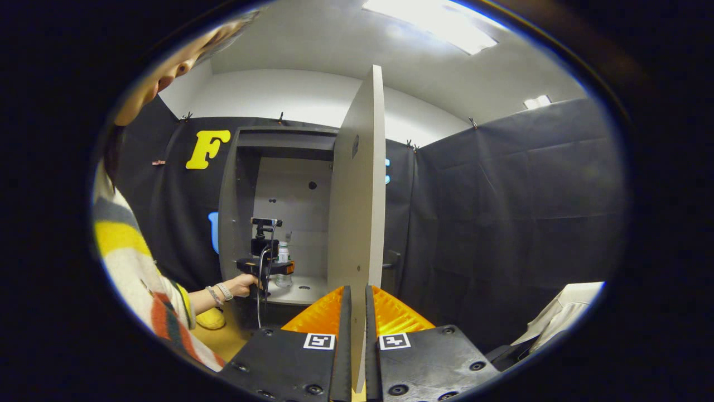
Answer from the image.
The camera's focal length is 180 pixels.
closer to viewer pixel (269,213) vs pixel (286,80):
pixel (269,213)
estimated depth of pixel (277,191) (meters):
0.749
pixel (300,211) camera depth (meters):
0.760
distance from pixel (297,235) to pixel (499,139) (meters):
1.234
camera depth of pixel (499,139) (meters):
0.733
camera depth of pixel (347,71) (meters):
1.429
